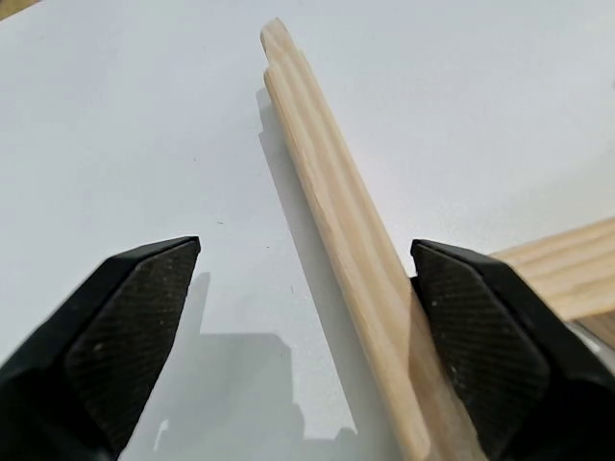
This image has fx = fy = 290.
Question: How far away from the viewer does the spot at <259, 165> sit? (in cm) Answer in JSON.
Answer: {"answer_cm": 15.7}

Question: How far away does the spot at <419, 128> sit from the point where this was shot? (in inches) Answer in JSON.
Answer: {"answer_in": 6.1}

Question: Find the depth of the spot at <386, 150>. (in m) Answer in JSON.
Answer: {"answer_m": 0.152}

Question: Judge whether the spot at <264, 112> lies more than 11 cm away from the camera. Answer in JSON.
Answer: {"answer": true}

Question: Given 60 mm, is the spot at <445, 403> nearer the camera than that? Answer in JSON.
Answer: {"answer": false}

